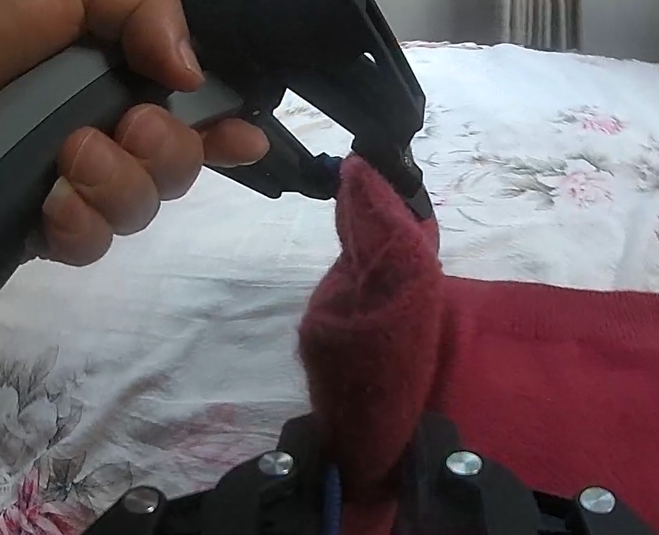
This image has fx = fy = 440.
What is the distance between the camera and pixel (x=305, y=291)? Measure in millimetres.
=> 428 mm.
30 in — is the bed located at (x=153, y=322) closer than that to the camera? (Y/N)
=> Y.
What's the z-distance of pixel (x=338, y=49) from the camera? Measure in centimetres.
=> 13.5 cm.
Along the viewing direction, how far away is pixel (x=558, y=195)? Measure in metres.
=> 0.503 m.
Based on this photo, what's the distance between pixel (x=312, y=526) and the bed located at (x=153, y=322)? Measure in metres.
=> 0.381 m.
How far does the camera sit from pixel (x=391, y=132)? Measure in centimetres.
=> 17.6 cm.
